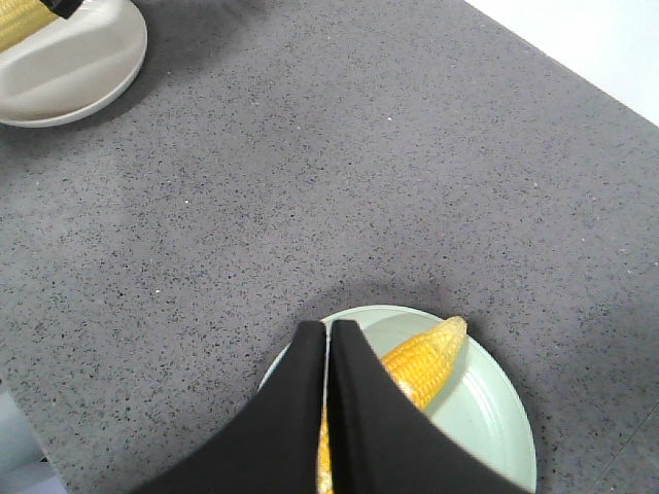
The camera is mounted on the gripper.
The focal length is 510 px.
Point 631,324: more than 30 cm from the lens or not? Yes
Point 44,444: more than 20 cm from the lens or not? Yes
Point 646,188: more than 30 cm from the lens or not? Yes
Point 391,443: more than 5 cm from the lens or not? Yes
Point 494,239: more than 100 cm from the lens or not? No
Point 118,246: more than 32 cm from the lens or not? Yes
